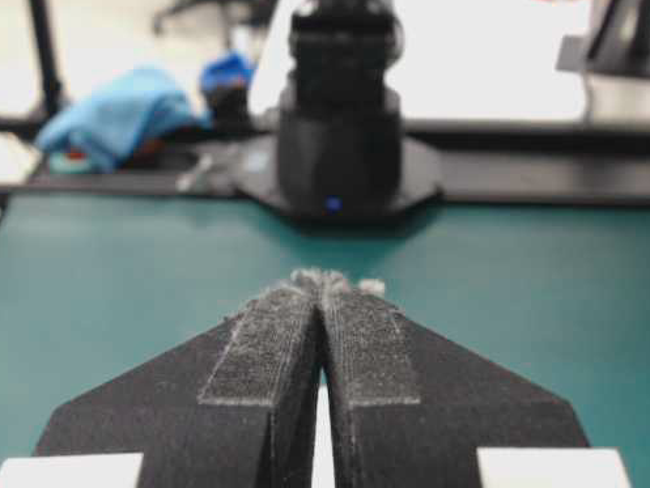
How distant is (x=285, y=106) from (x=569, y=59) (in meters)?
0.653

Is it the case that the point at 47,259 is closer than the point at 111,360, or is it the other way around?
the point at 111,360

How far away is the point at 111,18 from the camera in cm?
355.2

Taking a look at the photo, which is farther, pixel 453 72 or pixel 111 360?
pixel 453 72

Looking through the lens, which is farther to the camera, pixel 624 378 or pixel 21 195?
pixel 21 195

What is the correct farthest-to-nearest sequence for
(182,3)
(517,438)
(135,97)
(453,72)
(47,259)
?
(182,3), (453,72), (135,97), (47,259), (517,438)

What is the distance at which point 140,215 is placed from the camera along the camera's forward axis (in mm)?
811

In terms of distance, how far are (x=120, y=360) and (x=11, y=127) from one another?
1.543ft

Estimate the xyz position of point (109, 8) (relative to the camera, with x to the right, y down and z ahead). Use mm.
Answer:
(-926, -1010, 3693)

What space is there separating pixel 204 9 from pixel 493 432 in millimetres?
3793

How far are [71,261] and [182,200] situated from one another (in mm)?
139

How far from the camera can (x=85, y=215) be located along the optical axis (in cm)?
81.0

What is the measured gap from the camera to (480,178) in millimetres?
888

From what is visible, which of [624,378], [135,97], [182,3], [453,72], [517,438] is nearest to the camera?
[517,438]

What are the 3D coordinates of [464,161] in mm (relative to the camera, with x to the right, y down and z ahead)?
(152, -90, 927)

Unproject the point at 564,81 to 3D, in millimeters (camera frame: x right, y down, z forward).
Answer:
(333, -226, 1187)

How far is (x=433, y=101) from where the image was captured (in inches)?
43.79

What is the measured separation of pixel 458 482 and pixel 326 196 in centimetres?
70.2

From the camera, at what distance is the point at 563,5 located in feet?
5.078

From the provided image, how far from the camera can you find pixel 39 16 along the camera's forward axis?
3.383 feet

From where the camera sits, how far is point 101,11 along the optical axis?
3.650m

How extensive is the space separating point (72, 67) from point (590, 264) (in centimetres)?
261.7

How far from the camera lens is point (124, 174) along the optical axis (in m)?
0.874
